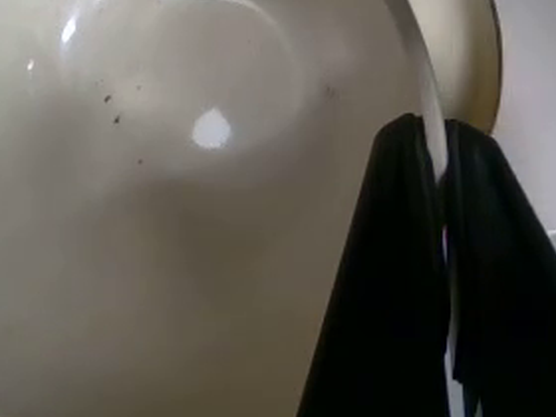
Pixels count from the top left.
pixel 0,56 distance to camera: 0.188 m.
camera-to-pixel 312,124 distance: 0.173 m.
range to pixel 227,147: 0.187 m.
pixel 118,153 to pixel 128,124 dist: 0.009 m.
pixel 120,139 depth (from camera): 0.196 m.
pixel 549,18 camera distance: 0.221 m.
pixel 118,153 camera range: 0.196 m.
distance from pixel 0,56 to pixel 120,139: 0.038 m.
